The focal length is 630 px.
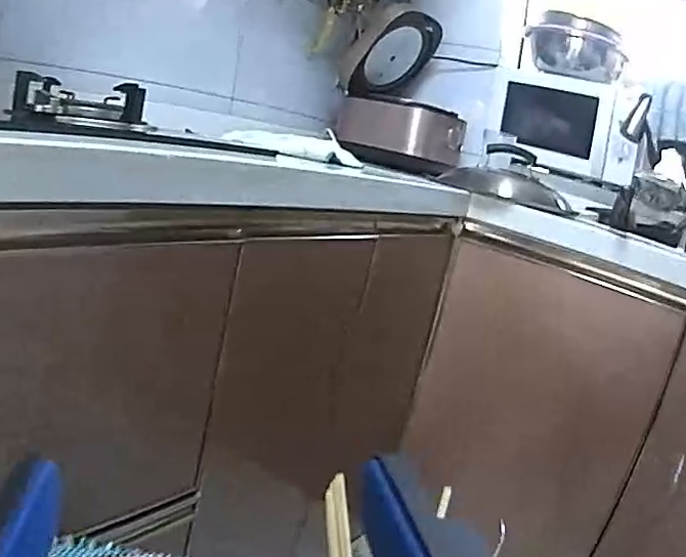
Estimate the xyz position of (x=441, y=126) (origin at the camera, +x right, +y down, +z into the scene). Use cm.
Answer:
(25.0, -36.8, 150.2)

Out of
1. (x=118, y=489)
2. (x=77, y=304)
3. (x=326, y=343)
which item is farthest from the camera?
(x=326, y=343)

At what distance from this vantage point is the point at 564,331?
1.059m

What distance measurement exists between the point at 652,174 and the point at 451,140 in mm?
507

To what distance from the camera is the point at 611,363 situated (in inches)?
40.05

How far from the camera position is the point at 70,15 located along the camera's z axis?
3.154 feet

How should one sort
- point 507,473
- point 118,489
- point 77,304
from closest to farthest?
point 77,304 → point 118,489 → point 507,473

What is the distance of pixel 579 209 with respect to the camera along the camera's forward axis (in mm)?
1290

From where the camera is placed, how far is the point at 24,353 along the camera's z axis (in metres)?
0.444

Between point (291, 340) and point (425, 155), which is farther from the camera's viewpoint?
point (425, 155)

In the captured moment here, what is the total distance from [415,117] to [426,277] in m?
0.552

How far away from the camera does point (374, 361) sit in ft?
3.317

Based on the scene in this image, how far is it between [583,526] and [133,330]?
3.005 ft

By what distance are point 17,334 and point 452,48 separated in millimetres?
1551

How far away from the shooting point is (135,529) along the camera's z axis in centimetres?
62.5

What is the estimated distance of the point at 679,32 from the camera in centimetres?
145.1

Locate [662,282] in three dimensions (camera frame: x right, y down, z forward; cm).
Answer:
(54.5, 0.2, 96.6)

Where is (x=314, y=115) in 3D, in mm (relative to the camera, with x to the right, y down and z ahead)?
(-66, -432, 1635)

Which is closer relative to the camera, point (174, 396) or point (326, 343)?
point (174, 396)

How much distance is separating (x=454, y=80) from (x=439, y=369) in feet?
2.953

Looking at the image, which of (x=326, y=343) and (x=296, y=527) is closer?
(x=326, y=343)

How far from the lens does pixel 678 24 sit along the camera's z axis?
4.754 ft

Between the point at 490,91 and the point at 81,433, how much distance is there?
1464mm
